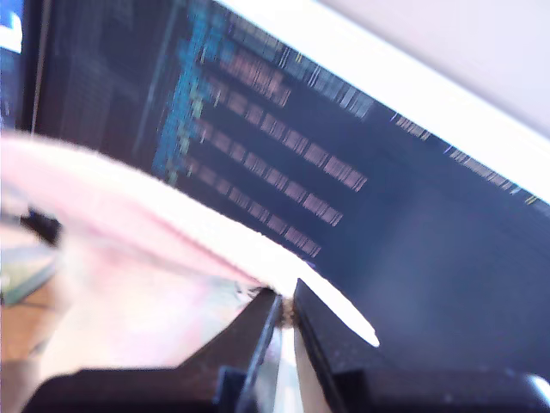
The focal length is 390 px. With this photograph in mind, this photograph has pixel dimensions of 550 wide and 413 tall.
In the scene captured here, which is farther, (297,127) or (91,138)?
(91,138)

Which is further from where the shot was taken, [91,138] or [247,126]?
[91,138]

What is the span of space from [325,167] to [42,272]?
41.2cm

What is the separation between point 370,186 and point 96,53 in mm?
260

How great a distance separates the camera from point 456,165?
0.858ft

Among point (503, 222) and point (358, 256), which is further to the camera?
point (358, 256)

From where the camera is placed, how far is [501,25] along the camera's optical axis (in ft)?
0.92

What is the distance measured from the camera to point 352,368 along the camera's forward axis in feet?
0.25

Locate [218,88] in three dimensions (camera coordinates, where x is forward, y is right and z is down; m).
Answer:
(0.308, -0.049, -0.095)

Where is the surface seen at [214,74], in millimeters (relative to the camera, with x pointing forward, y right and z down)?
(305, -52, -105)

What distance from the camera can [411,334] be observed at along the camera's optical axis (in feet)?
1.04

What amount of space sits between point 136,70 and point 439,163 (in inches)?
10.03

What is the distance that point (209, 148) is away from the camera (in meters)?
0.33

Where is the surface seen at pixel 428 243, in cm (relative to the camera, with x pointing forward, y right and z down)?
(28.6, 10.8, 2.6)

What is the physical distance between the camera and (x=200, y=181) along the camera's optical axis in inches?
13.41

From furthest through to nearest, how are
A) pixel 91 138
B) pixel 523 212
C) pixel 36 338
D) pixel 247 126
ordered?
pixel 36 338, pixel 91 138, pixel 247 126, pixel 523 212

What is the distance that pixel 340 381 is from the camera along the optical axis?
0.227 ft

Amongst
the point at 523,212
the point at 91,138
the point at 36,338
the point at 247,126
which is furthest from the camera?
the point at 36,338

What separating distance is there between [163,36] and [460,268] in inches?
11.34

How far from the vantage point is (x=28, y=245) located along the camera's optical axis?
1.573 feet

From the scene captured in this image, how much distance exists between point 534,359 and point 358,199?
0.17 m

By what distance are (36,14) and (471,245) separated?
401 millimetres

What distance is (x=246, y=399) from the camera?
7.2 cm
